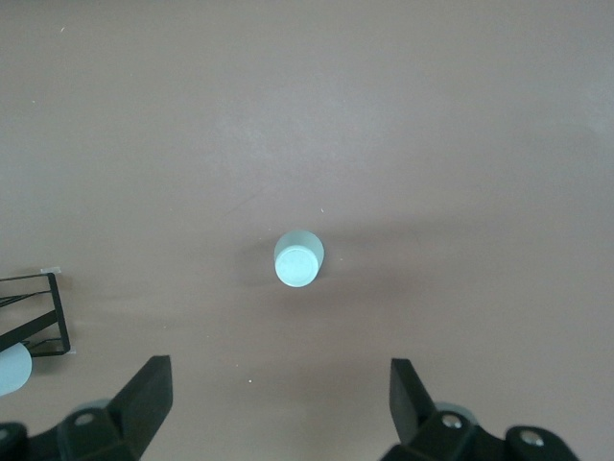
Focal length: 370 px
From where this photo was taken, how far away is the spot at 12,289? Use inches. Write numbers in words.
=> twenty-three inches
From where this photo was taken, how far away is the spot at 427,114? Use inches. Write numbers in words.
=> twenty-one inches
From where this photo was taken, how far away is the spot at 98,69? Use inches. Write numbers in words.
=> twenty-one inches
